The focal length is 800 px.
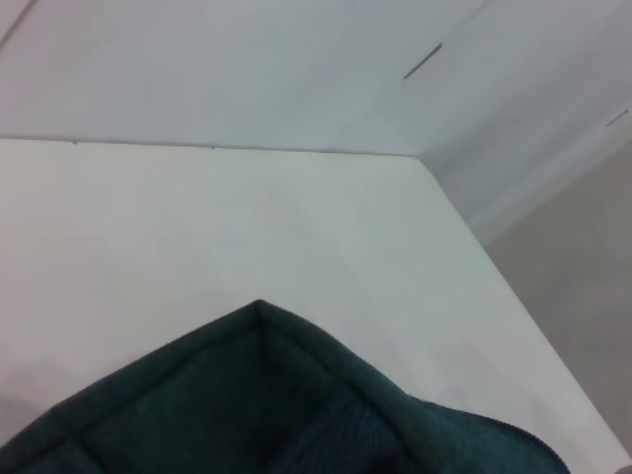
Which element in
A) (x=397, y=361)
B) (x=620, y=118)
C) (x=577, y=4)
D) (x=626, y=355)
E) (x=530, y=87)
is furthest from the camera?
(x=626, y=355)

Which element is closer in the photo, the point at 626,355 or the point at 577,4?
the point at 577,4

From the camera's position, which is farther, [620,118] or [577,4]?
[620,118]

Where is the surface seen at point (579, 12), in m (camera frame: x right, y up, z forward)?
(0.245, 0.209, 0.749)

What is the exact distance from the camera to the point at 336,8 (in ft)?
1.682

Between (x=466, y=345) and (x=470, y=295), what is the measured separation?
0.077m

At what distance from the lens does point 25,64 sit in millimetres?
405

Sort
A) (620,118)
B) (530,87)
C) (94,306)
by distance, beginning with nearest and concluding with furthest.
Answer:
(94,306), (530,87), (620,118)

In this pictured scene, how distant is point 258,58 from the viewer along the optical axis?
0.519 metres

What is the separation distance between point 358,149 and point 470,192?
0.414 m

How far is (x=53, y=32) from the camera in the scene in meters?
0.394

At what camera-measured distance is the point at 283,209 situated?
2.054ft

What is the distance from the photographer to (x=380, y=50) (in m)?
0.602

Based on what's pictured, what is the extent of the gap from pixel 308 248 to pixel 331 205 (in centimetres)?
7.7

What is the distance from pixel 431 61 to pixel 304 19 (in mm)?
198

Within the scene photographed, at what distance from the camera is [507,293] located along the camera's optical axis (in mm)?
846

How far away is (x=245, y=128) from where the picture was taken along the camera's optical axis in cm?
60.2

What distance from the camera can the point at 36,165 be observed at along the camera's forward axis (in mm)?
462

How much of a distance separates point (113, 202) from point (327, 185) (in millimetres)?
252

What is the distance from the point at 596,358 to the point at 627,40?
2.383 feet

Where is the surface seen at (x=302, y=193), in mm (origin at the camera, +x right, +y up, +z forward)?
(-11, 36, 662)

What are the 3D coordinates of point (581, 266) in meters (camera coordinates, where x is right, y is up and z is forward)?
(0.485, -0.053, 1.472)

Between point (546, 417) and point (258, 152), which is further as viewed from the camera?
point (546, 417)
